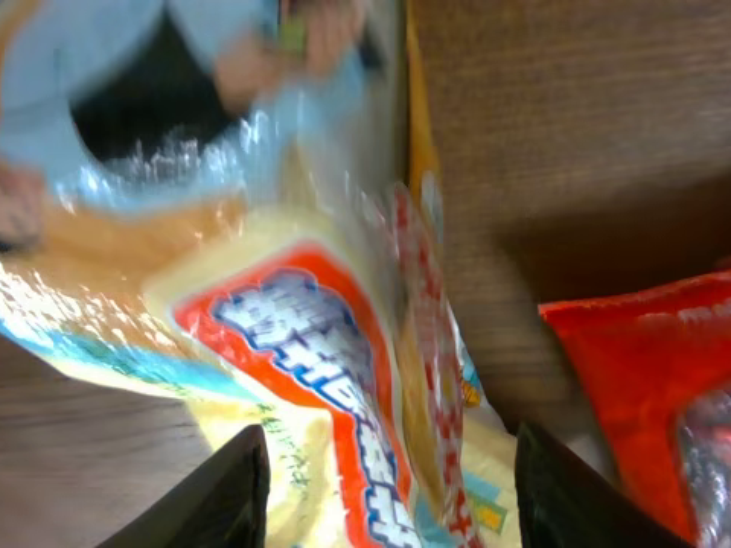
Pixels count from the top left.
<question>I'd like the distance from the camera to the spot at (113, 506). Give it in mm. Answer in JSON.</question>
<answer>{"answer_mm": 205}</answer>
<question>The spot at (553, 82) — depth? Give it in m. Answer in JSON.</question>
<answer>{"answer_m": 0.117}</answer>
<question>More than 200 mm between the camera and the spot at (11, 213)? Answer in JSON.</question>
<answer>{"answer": false}</answer>
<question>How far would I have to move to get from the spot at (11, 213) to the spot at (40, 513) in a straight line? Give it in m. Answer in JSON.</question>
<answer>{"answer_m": 0.184}</answer>
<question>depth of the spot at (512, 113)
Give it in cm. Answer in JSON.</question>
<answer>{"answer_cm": 12.2}</answer>
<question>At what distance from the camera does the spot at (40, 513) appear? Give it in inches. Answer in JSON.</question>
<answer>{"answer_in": 8.5}</answer>
